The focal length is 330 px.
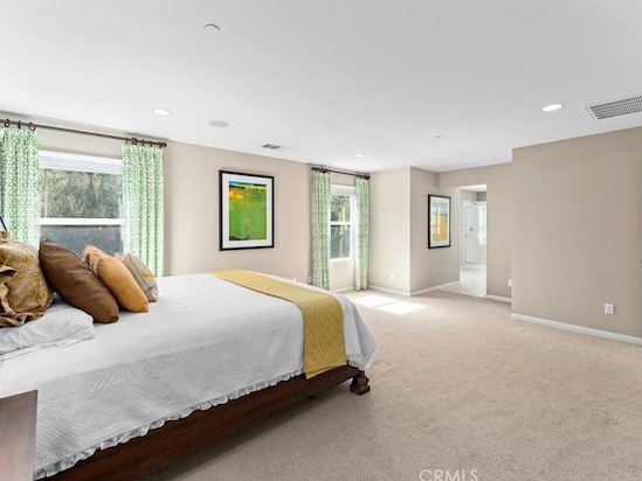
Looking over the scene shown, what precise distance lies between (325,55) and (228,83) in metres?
0.85

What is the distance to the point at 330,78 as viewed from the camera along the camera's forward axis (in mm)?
2458

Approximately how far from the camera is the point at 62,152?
345cm

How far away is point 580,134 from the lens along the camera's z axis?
3.94 m

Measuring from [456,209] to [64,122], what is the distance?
22.5 feet

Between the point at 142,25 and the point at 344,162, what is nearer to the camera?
the point at 142,25

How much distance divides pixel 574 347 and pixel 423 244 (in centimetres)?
312

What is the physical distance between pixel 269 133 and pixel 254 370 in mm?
2786

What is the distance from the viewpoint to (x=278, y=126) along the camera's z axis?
3.63m

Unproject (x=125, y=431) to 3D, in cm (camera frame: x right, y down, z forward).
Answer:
(-93, 91, 157)

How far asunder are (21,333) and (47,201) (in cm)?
255

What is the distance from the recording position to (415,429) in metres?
2.17

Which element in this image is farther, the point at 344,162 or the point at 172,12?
the point at 344,162

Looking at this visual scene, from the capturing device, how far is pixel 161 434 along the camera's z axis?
5.63 ft

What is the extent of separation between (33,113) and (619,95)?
5.28 meters

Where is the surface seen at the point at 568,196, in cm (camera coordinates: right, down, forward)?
(309, -55, 414)

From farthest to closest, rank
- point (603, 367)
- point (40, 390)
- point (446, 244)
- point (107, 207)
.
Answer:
point (446, 244), point (107, 207), point (603, 367), point (40, 390)

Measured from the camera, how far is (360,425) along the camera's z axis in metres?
2.21

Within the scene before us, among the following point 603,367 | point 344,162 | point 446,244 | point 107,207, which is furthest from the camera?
point 446,244

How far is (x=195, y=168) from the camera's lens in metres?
4.36

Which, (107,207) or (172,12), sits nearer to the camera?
(172,12)

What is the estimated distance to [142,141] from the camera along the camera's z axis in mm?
3849

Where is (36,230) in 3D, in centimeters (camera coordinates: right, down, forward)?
(-279, -10, 322)
